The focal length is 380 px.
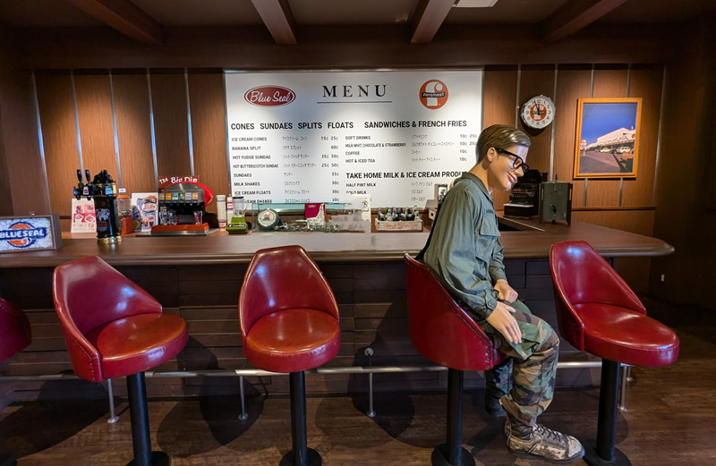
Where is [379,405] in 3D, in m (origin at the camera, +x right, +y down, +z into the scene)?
(0.13, 1.04, 2.32)

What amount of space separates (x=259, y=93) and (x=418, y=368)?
335cm

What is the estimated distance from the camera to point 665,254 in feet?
6.72

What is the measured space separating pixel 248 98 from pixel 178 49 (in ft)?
2.72

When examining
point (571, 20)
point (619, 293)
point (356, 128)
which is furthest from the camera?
point (356, 128)

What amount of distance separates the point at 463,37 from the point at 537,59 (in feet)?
2.70

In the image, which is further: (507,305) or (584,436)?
(584,436)

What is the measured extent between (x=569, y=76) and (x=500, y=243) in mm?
3142

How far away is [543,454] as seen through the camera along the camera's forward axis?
1.78 metres

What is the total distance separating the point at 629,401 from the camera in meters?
2.36

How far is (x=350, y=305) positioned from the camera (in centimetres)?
232

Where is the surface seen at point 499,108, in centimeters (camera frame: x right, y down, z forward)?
(156, -137, 422)

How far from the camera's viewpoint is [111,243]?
7.48 ft

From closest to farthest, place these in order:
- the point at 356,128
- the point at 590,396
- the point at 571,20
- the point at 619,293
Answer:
the point at 619,293 → the point at 590,396 → the point at 571,20 → the point at 356,128

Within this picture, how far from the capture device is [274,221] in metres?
3.49

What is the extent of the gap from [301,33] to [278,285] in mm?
3195

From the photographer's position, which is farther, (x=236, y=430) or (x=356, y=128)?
(x=356, y=128)

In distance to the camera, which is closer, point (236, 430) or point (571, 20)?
point (236, 430)

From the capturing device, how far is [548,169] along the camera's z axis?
431 centimetres

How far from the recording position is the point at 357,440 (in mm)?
2037

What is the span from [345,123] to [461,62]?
1.39m

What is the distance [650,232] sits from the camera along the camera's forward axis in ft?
14.4

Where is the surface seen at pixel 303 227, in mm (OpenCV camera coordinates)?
(-486, -48, 3455)
